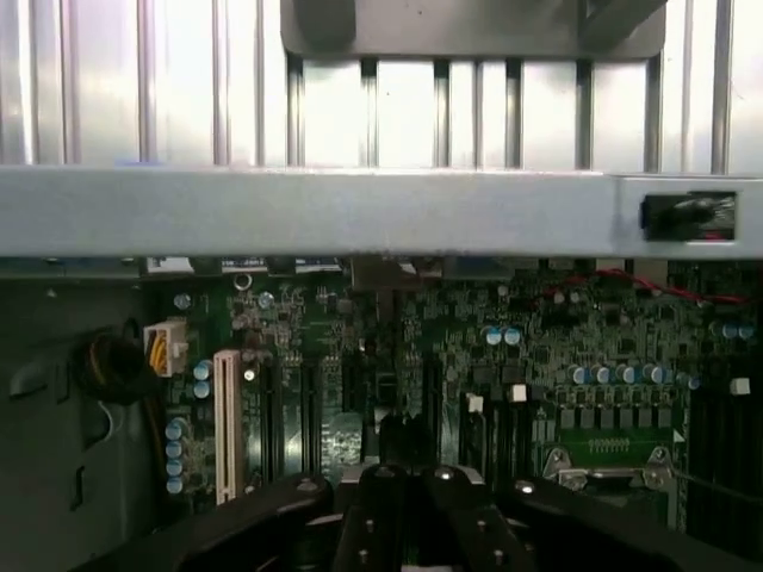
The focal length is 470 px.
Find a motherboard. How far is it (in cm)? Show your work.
Pixel: (557, 370)
Edge pixels: (166, 385), (691, 395)
Size in the image = sqrt((691 - 166)^2 + (395 - 385)^2) = 525 px
Physical size ≈ 27.2 cm
Depth = focal length * physical size / size in the image = 470 * 27.2 / 525 = 24.4 cm
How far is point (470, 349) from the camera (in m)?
0.241
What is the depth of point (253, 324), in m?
0.235
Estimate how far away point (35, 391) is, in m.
0.154
